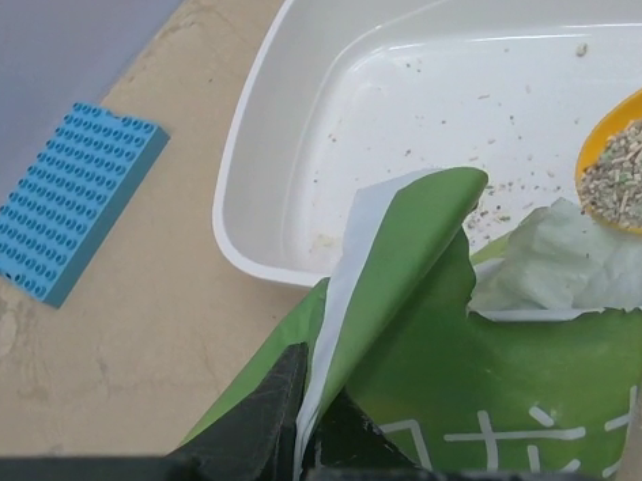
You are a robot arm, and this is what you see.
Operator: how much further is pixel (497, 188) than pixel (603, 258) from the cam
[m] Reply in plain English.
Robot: 0.179 metres more distance.
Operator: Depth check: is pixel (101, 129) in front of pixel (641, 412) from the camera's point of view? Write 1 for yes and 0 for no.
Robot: 0
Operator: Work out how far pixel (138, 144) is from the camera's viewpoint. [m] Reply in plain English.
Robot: It's 0.501 metres away.
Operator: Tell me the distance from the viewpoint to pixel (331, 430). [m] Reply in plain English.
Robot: Roughly 0.088 metres.
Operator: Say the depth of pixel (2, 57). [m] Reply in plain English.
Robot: It's roughly 0.537 metres from the lens.
